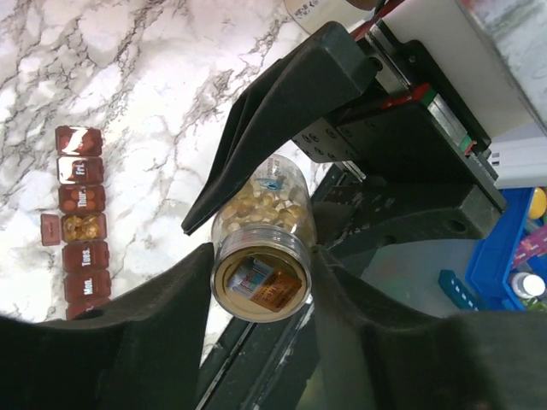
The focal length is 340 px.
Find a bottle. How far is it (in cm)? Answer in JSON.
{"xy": [262, 234], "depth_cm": 13.1}
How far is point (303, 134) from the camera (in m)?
0.180
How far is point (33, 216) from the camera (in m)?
0.320
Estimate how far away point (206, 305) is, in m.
0.129
